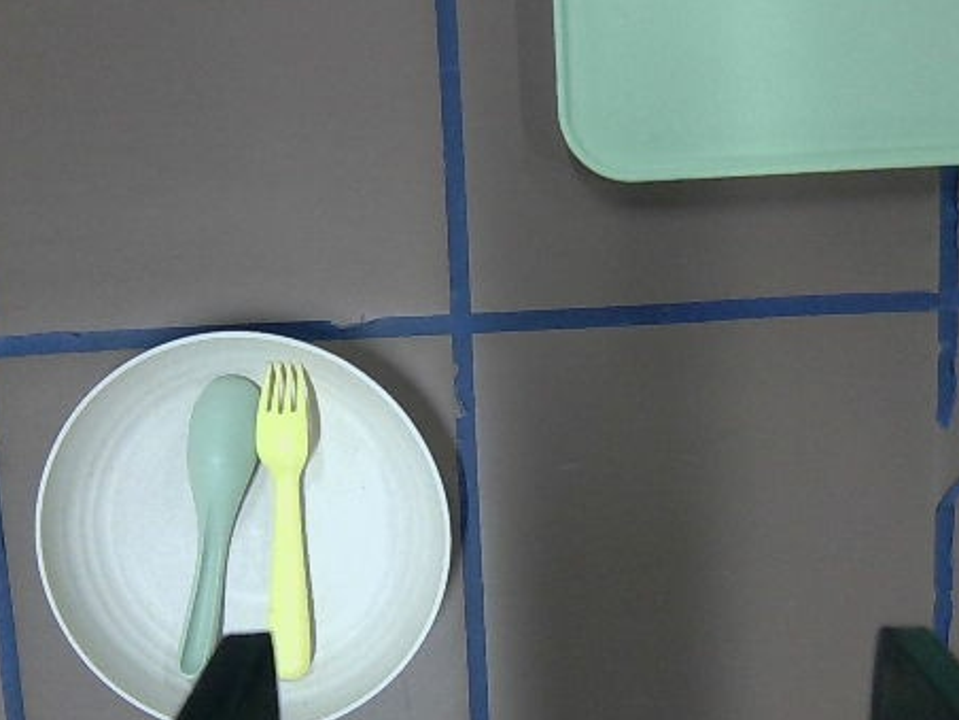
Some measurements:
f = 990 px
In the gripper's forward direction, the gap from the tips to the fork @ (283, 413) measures 31 centimetres.
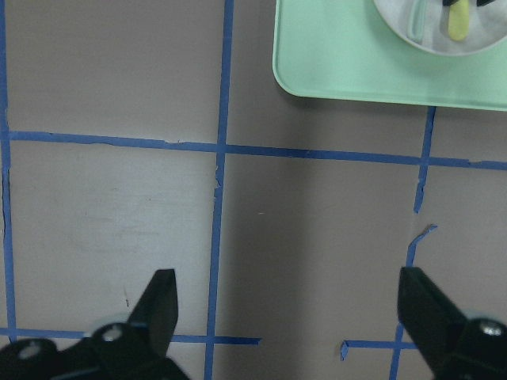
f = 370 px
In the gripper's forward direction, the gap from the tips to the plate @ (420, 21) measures 29 centimetres.
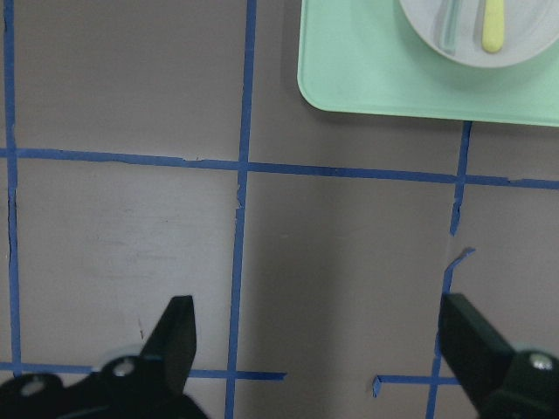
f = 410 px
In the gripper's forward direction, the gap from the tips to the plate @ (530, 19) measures 31 centimetres.
